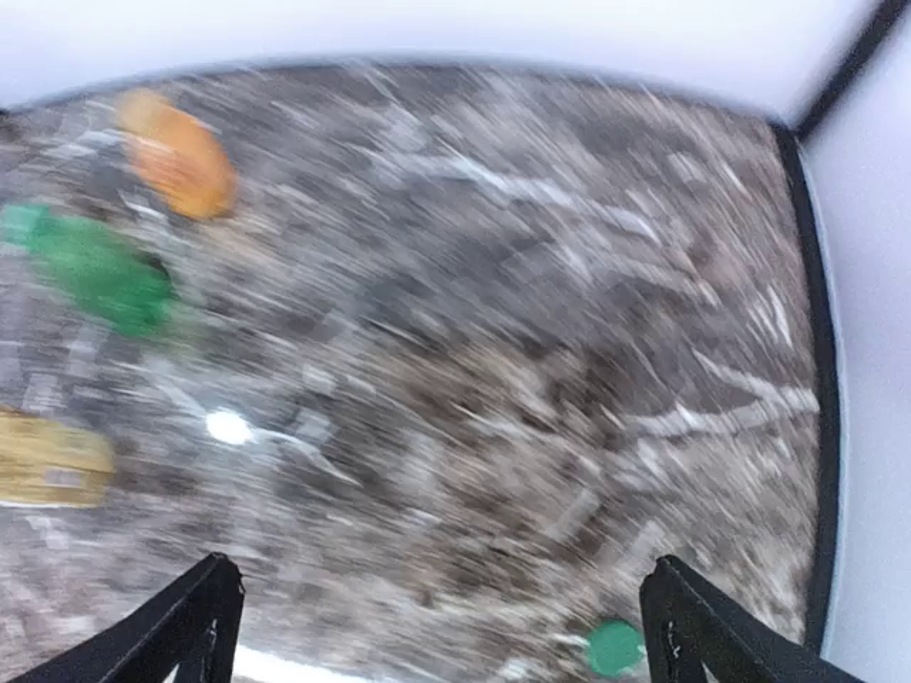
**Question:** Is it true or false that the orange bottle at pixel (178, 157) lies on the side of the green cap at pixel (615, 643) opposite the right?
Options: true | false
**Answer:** true

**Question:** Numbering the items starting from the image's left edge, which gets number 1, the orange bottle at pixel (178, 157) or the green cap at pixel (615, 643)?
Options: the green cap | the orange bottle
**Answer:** the orange bottle

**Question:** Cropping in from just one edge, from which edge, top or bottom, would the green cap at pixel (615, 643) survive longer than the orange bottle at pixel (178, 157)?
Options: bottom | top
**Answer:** top

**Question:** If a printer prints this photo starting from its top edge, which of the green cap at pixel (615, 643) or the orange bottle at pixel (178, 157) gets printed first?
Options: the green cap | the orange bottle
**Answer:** the orange bottle

